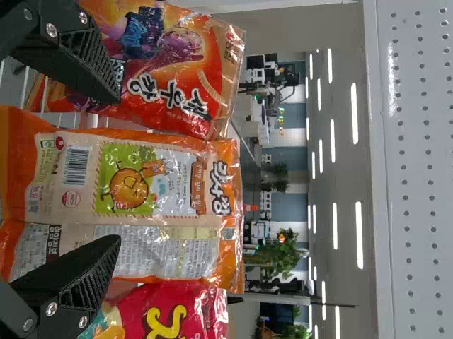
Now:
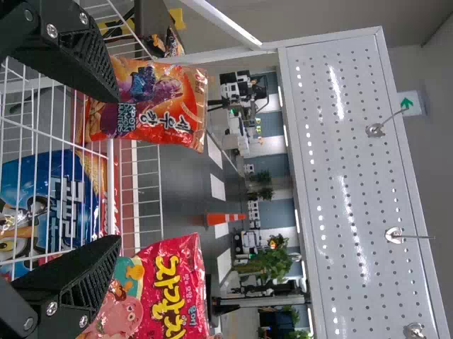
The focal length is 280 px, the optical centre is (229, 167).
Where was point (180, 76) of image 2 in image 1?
[203, 30]
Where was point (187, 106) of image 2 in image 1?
[208, 77]
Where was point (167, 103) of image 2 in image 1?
[176, 67]
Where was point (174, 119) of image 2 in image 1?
[183, 93]
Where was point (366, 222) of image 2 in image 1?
out of view
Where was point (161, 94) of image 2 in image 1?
[169, 53]
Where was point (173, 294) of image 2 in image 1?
out of view
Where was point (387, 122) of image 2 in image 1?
out of view
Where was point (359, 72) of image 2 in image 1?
out of view
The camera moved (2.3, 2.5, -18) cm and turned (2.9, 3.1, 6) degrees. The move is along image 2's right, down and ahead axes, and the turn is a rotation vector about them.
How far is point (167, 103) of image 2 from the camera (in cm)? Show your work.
Match in image 1: (176, 67)
Lens distortion: small
With the camera's turn undone = (176, 67) rotated by (-2.9, -3.1, -6) degrees = (152, 88)
Parallax in x = 152 - 167 = -15 px
Pixels from centre = 152 - 229 = -77 px
Depth = (focal length · move right - pixels from centre · move ahead) / parallax = (280 · 2.3 - (-77) · (-18)) / (-15) = (644 - 1386) / (-15) = -742 / (-15) = 49.5 cm
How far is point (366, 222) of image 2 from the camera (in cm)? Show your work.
Match in image 1: out of view, so can't triangulate
Estimated depth ≈ 45.7 cm
